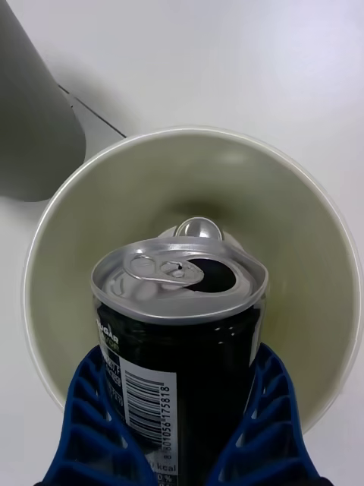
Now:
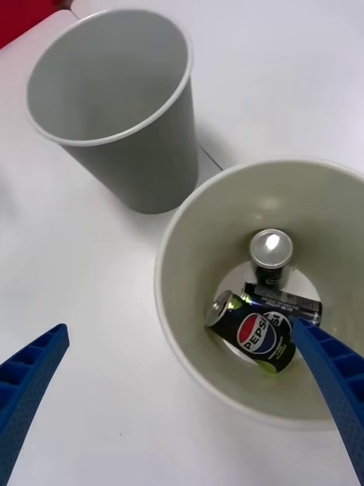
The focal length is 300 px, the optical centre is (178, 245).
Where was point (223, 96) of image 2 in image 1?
[93, 28]
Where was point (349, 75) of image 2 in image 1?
out of view
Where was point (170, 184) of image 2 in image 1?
[50, 168]
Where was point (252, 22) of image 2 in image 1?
out of view
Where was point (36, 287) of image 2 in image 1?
out of view
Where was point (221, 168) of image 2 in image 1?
[113, 127]
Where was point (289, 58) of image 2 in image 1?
out of view
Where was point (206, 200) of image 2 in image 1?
[79, 202]
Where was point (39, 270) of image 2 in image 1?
out of view
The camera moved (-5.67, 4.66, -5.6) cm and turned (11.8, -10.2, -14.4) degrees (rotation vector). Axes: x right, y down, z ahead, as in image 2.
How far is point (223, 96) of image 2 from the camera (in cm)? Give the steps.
Same point in image 1: (93, 28)
Lens distortion: small
Corrected for the turn = (93, 28) rotated by (-11.8, 10.2, 14.4) degrees = (196, 108)
Parallax in x = 196 − 223 = -27 px
Pixels from centre = 196 − 178 = 18 px
Depth = (focal length × move right − pixels from centre × move ahead) / parallax = (300 × (-5.67) − 18 × (-5.6)) / (-27) = (-1701 − (-100.8)) / (-27) = -1600.2 / (-27) = 59.3 cm
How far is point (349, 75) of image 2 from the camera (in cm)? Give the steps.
Same point in image 1: out of view, so can't triangulate
Depth by eye ≈ 54.3 cm
